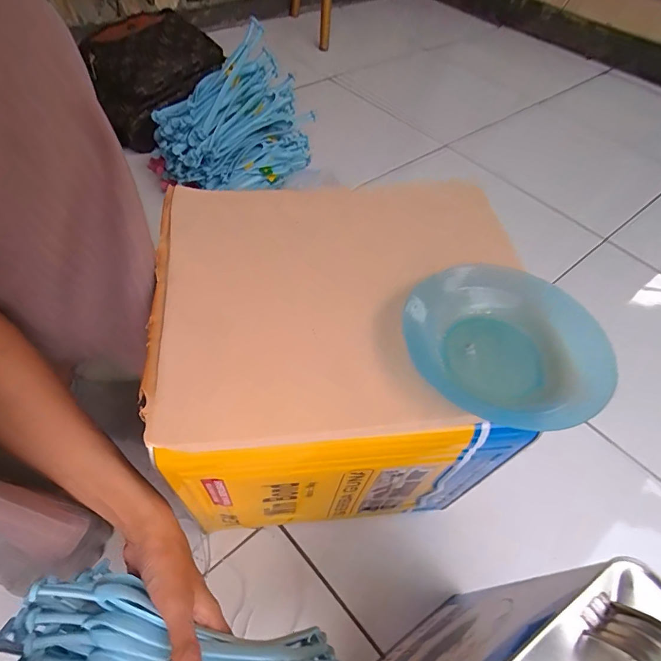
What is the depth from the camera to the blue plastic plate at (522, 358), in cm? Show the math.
Edge pixels: (406, 347), (612, 347)
True size across the view ≈ 13.5 cm
Size in pixels = 612 - 406 = 206 px
Focal length ≈ 400 px
Depth = focal length × true size / size in pixels = 400 × 13.5 / 206 = 26.2 cm
